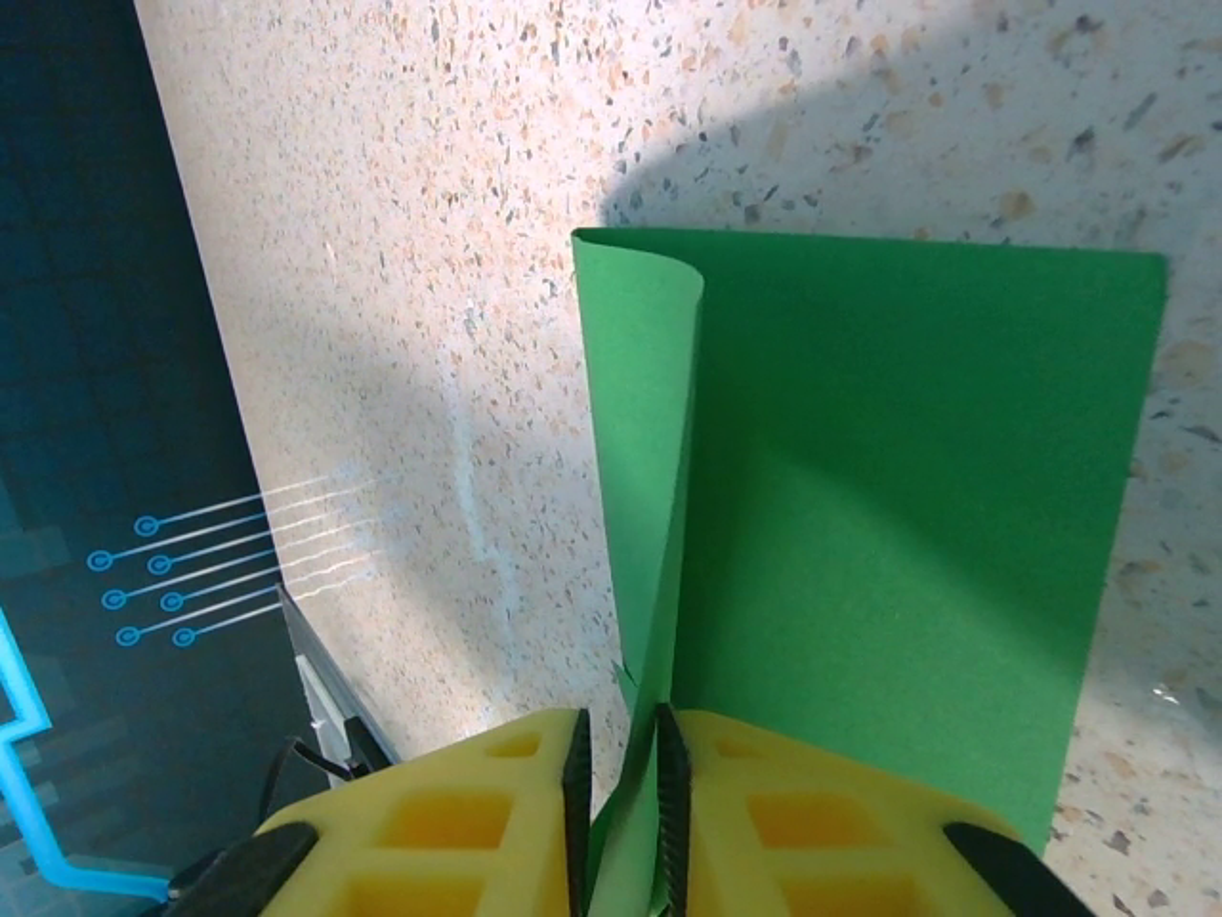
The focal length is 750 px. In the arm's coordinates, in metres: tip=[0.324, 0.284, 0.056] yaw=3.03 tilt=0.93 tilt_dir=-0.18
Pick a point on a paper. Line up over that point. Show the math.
Paper: pixel (898, 518)
Where the gripper would land: (852, 617)
Offset right in the image ≈ 0.005 m
Offset up in the image ≈ 0.020 m
Image right, in the arm's axes = (cos(yaw), sin(yaw)) = (cos(3.03), sin(3.03)) = (-0.994, 0.111)
Image up, in the arm's axes = (-sin(yaw), cos(yaw)) = (-0.111, -0.994)
Move = offset right × image right + offset up × image up = 0.005 × (-0.994, 0.111) + 0.020 × (-0.111, -0.994) = (-0.007, -0.019) m
New position = tip + move = (0.324, 0.284) + (-0.007, -0.019) = (0.317, 0.265) m
Distance to move = √((-0.007)² + (-0.019)²) = 0.02025 m
Lined up before the move (within 0.02 m)? 0.02025 ≥ 0.02, so no
